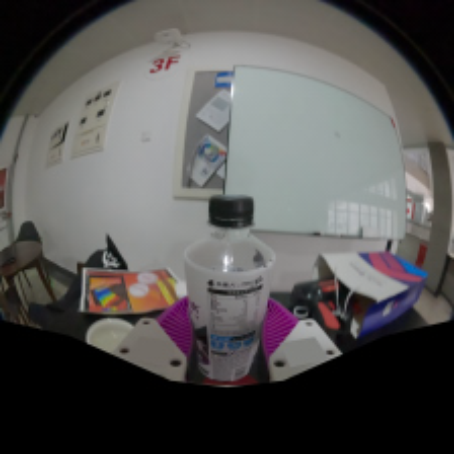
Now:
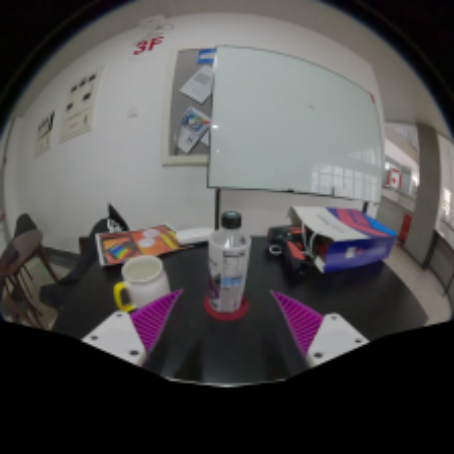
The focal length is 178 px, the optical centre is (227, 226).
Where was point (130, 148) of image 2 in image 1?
[141, 176]
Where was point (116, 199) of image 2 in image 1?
[123, 229]
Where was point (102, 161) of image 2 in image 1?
[111, 185]
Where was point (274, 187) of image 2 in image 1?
[298, 229]
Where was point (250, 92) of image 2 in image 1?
[271, 117]
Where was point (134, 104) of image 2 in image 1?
[148, 127]
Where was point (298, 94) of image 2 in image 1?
[323, 120]
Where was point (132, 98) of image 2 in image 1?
[146, 120]
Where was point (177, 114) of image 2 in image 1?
[192, 142]
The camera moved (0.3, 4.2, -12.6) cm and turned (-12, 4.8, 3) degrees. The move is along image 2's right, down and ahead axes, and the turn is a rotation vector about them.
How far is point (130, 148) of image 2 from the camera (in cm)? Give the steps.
Match in image 1: (141, 176)
Lens distortion: too large to triangulate
Depth ≈ 111.3 cm
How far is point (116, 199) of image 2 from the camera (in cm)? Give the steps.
Match in image 1: (123, 229)
Lens distortion: too large to triangulate
Depth ≈ 126.0 cm
